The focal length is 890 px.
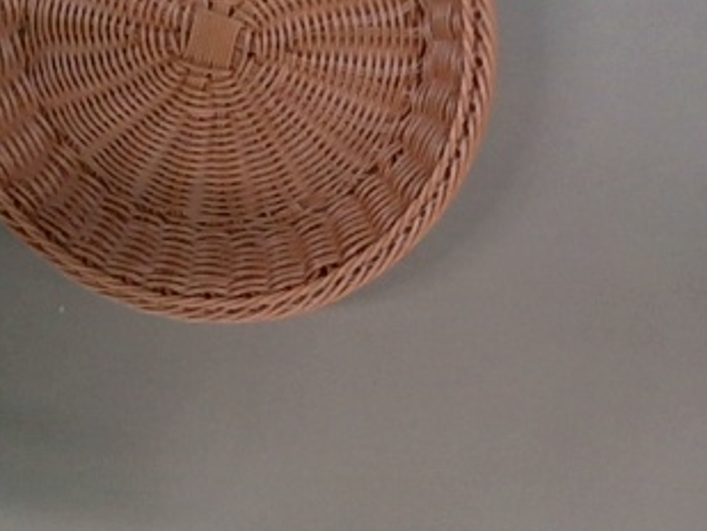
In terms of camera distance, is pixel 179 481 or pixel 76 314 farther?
pixel 179 481

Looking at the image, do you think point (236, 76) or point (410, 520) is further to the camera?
point (410, 520)

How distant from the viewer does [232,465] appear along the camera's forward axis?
1.932 feet

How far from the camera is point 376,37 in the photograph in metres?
0.46

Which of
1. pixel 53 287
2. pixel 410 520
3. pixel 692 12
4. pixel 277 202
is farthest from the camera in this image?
pixel 410 520

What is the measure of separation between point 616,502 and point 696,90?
0.878 ft

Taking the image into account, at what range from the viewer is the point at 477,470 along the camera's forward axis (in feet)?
1.88

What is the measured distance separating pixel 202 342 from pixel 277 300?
97 mm

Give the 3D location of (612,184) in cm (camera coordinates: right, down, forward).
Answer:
(14.6, -4.6, 49.5)

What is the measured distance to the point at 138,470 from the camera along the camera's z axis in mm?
597

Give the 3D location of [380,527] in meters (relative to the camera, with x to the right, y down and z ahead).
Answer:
(0.019, 0.172, 0.597)

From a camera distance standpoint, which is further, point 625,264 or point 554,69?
point 625,264

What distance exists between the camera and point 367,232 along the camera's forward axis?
0.47 meters

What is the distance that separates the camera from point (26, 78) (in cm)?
48.6

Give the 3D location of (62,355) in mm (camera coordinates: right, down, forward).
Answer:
(-183, 56, 569)

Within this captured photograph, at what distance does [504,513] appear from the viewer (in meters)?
0.58

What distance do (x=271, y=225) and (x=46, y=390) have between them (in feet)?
0.64

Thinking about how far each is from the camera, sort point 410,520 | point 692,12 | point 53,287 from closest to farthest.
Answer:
point 692,12 → point 53,287 → point 410,520

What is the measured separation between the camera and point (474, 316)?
0.53 metres

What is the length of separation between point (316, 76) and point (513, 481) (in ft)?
0.94

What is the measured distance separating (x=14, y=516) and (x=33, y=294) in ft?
0.55

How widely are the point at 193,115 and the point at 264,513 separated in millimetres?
272

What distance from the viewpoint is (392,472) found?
0.58 metres
